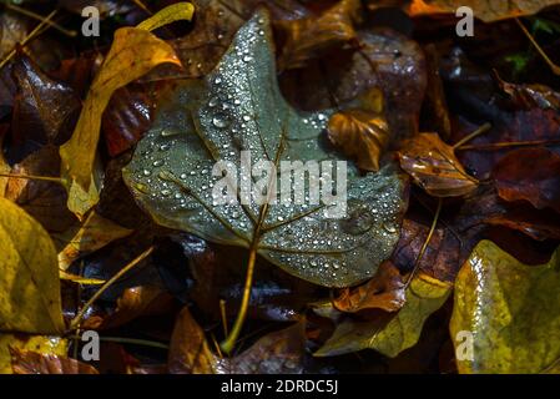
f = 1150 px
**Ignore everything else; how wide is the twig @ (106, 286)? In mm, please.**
Best guess: 2 mm.

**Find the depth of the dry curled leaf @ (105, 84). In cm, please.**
It's roughly 45.3 cm from the lens.

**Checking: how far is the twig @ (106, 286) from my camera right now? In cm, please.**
The twig @ (106, 286) sits about 46.0 cm away.

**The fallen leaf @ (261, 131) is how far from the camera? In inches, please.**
Its depth is about 18.4 in.

